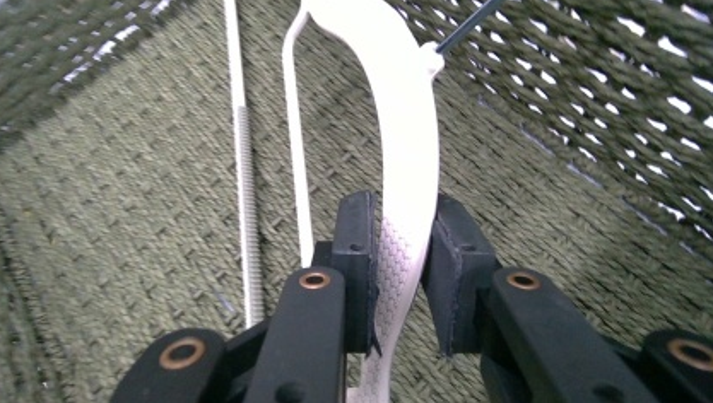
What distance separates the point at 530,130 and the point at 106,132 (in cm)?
24.9

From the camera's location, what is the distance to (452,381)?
0.155 meters

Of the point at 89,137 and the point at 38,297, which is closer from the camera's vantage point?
the point at 38,297

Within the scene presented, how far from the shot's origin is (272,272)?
7.23 inches

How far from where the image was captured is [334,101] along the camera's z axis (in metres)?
0.212

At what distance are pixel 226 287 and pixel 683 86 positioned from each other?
0.653 feet

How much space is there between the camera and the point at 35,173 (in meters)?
0.232

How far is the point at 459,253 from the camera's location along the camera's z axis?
2.95 inches

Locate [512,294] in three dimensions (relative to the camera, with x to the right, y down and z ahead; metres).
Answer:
(0.028, 0.017, 0.066)

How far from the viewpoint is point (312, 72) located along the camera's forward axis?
0.221m

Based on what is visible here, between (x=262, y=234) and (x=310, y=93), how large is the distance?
8.7cm

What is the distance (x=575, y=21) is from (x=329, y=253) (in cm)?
12.1

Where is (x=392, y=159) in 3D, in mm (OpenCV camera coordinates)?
(8, -10, 86)

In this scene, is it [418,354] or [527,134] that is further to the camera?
[527,134]

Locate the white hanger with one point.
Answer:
(406, 168)

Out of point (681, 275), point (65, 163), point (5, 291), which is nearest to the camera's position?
point (681, 275)

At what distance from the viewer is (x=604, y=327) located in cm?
15.3

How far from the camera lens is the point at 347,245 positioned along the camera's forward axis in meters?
0.078
